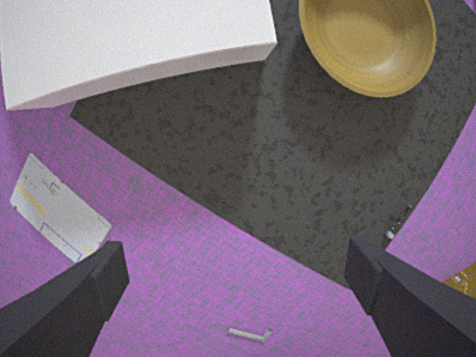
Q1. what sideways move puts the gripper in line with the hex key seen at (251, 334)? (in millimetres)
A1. It comes to 13 millimetres right.

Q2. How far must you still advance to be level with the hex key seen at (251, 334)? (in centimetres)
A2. The hex key seen at (251, 334) is 7.8 centimetres ahead.

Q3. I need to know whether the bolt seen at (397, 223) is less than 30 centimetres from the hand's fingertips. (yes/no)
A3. Yes

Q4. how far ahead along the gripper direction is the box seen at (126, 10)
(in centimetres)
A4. Approx. 2.7 centimetres.

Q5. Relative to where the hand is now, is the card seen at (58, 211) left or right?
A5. Should be left.

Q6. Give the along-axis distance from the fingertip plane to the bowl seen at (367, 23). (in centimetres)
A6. 7.5 centimetres from the fingertips.

